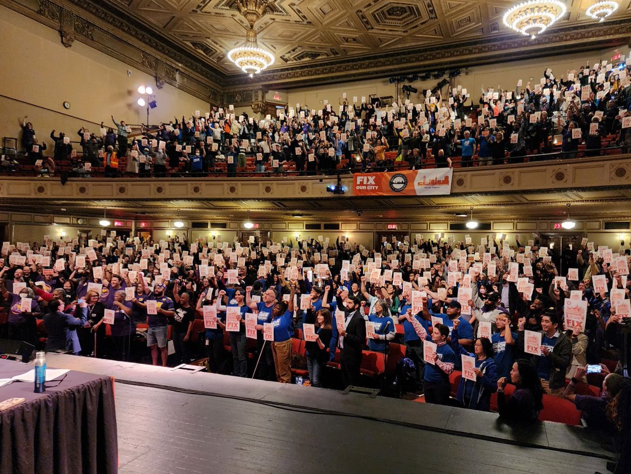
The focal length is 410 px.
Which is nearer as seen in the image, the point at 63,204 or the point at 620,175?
the point at 620,175

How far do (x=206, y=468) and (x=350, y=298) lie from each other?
3.11 m

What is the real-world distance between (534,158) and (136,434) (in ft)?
36.5

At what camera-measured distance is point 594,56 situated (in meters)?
18.2

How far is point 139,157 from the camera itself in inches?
577

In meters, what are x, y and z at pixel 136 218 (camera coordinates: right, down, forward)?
(-9.56, -1.01, 21.78)

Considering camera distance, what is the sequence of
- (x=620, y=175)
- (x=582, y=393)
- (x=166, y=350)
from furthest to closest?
(x=620, y=175) → (x=166, y=350) → (x=582, y=393)

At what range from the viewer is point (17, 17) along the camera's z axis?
610 inches

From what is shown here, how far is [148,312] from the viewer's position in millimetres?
6895

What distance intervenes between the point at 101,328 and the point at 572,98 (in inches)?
519

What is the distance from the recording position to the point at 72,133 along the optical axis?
707 inches

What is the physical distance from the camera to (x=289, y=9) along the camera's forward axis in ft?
56.7

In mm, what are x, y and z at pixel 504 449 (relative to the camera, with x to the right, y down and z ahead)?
(1748, 1960, 3760)

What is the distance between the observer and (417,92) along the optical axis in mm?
21281

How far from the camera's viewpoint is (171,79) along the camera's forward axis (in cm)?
2223

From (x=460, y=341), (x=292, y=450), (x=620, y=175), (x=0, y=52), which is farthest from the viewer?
(x=0, y=52)

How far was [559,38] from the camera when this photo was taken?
59.5ft

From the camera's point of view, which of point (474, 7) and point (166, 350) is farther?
point (474, 7)

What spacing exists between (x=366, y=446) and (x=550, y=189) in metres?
9.37

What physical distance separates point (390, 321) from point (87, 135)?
1568cm

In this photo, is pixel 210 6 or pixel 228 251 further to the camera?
pixel 210 6

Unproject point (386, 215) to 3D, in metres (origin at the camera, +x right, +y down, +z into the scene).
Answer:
(3.06, -0.93, 17.61)

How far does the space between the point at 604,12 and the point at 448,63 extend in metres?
7.33
